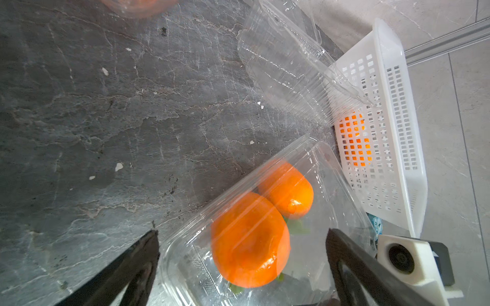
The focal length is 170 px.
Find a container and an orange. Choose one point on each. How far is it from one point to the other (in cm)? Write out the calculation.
Container: at (378, 135), depth: about 28.1 cm
Orange: at (250, 246), depth: about 12.9 cm
Difference in the image plane: about 23.2 cm
Depth difference = 28.1 - 12.9 = 15.2 cm
Distance = sqrt(difference in the image plane^2 + depth difference^2) = sqrt(23.2^2 + 15.2^2) = 27.7 cm
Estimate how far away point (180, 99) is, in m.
0.16
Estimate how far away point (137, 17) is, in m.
0.15
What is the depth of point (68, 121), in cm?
11.5
